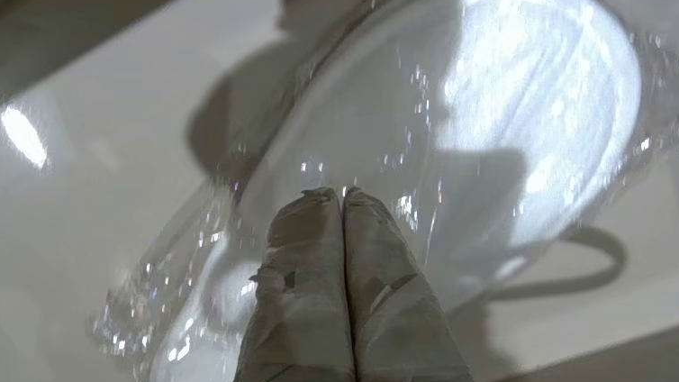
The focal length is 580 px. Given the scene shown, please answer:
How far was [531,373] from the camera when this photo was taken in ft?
0.953

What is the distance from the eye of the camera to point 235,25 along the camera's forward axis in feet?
0.706

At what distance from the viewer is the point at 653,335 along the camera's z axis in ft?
0.912

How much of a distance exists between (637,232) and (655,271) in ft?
0.076

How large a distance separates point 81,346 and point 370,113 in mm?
197

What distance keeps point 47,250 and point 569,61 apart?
229 mm

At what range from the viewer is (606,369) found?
27.3 cm

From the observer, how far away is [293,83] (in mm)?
224

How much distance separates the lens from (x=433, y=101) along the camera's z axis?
201mm

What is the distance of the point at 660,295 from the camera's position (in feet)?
0.880

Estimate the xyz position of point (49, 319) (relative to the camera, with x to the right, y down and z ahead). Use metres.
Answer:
(-0.148, 0.065, 0.277)

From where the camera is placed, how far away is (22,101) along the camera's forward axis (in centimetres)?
22.7

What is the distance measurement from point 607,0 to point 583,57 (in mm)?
34

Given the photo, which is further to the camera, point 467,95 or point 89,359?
point 89,359

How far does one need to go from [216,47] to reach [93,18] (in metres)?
0.047

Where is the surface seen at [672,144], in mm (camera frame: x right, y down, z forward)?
(126, -17, 235)

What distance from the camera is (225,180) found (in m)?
0.242

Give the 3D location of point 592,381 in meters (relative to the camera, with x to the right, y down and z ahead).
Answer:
(0.117, 0.089, 0.272)

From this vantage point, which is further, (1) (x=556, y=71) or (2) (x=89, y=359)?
(2) (x=89, y=359)

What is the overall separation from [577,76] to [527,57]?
1.7 cm
